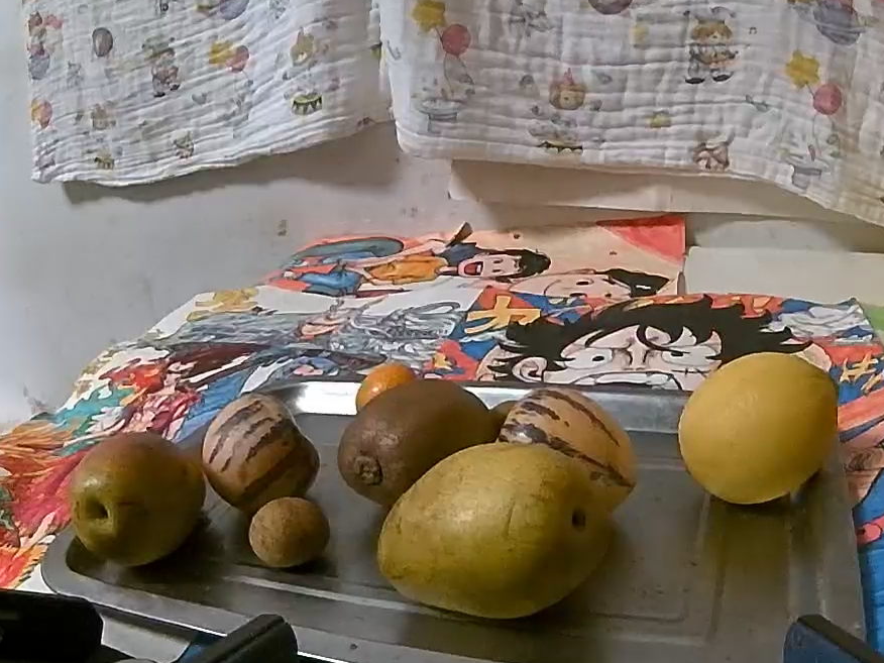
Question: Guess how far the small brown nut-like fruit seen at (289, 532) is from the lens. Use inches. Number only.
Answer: 10.4

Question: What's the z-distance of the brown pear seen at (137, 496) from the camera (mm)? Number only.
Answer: 251

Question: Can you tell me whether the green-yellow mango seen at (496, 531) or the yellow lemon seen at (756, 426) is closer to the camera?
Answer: green-yellow mango

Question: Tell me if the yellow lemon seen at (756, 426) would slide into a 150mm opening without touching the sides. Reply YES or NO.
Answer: YES

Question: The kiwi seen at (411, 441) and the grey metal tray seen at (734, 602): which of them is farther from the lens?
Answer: kiwi

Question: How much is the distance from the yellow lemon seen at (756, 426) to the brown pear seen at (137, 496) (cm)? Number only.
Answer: 22.8

